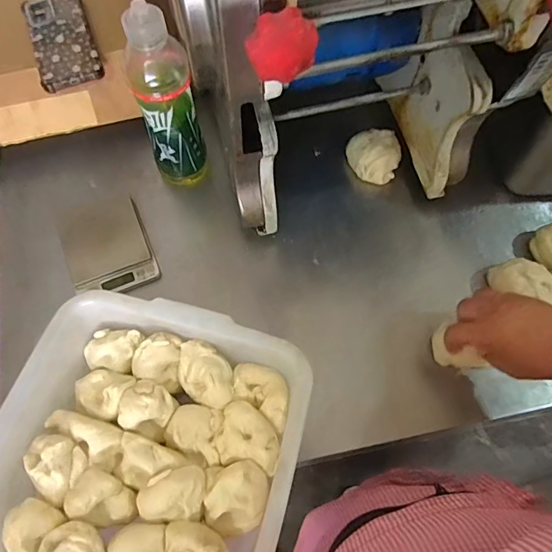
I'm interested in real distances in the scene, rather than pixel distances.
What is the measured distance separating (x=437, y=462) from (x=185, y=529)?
908mm

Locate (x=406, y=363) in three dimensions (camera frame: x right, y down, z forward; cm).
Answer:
(16.6, 11.3, 57.2)

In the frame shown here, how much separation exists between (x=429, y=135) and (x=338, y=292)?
216 mm

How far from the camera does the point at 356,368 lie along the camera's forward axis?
579 millimetres

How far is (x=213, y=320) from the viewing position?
1.468 feet

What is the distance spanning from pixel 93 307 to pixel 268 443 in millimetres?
225

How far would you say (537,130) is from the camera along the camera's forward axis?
601mm

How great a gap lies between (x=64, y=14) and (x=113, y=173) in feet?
0.708

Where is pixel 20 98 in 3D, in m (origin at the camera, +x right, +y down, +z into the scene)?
(-0.341, -0.236, 0.606)

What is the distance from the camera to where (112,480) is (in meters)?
0.419

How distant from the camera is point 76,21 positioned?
615 mm

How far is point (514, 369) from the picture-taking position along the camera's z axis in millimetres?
429

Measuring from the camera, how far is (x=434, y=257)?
59.7 centimetres

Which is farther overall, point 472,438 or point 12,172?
point 472,438

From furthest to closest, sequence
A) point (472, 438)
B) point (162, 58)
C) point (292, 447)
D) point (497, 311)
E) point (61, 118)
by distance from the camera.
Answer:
point (472, 438)
point (61, 118)
point (162, 58)
point (497, 311)
point (292, 447)

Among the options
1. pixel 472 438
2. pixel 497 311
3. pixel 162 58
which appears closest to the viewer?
pixel 497 311

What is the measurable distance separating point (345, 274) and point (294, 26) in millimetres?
348

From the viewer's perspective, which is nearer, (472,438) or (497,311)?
(497,311)

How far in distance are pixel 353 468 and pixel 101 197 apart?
911mm

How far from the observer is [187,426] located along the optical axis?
0.444m

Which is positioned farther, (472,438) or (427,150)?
(472,438)

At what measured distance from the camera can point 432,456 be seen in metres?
1.124

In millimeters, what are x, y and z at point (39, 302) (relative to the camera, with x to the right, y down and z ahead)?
(-294, 34, 547)
